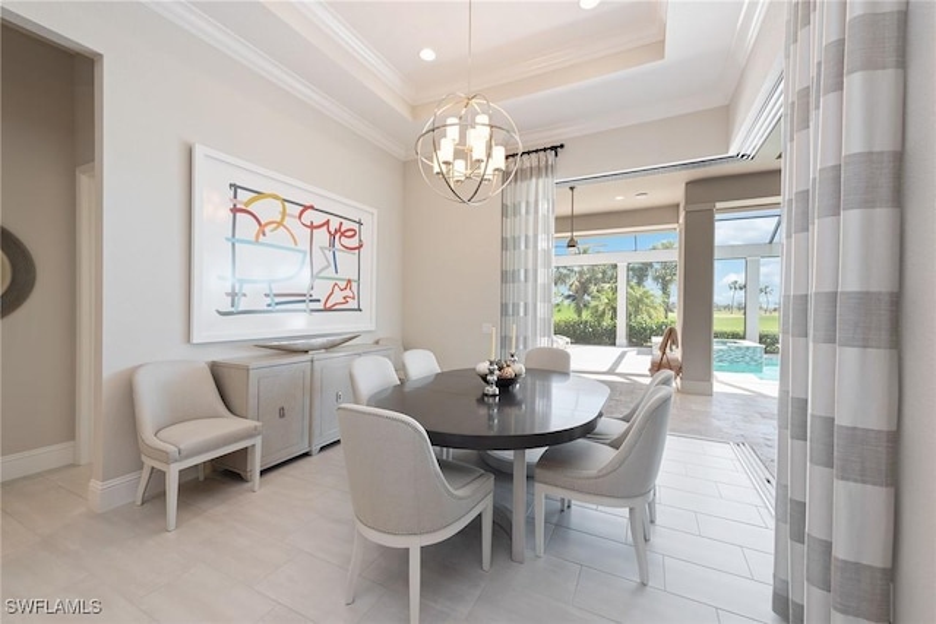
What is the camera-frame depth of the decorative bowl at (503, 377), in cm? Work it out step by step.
Edges: (475, 368), (524, 374)
Real size across the line of sight ≈ 29.9 cm
Apparent size = √((524 − 475)² + (374 − 368)²) = 49 px
Focal length ≈ 370 px
Depth = focal length × real size / apparent size = 370 × 29.9 / 49 = 225.8 cm
